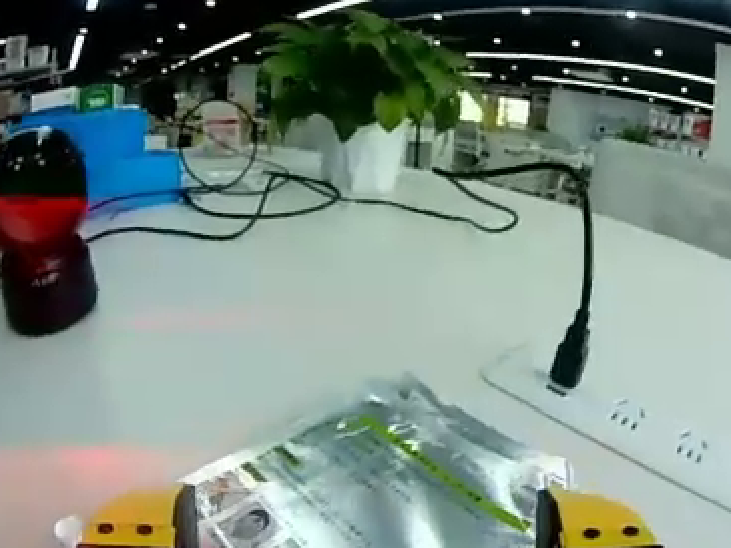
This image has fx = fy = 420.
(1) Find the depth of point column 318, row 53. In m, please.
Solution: 0.576 m
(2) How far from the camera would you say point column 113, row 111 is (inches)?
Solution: 18.0 in
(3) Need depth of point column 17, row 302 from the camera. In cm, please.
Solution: 22.0 cm
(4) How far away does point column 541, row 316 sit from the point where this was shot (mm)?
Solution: 297 mm
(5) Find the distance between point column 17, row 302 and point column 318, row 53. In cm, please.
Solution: 52.5 cm
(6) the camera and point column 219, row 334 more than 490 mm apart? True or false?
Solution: False
